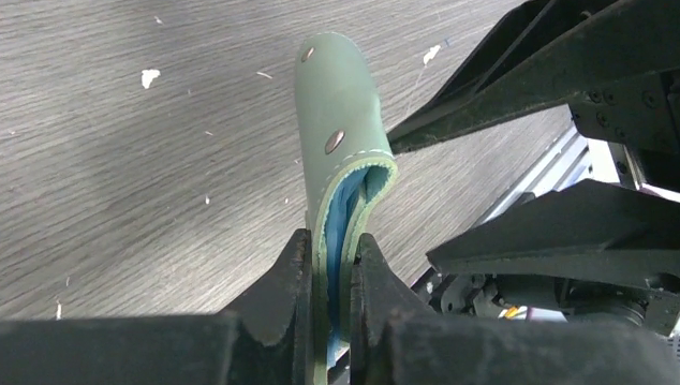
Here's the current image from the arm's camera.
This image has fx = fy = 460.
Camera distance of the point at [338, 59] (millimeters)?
Roughly 154mm from the viewpoint.

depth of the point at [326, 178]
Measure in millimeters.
Around 117mm.

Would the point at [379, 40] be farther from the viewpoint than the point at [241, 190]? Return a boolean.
true

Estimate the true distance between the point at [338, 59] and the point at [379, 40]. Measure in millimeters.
About 180mm.

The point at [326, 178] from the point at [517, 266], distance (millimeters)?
Around 86mm, point to point.

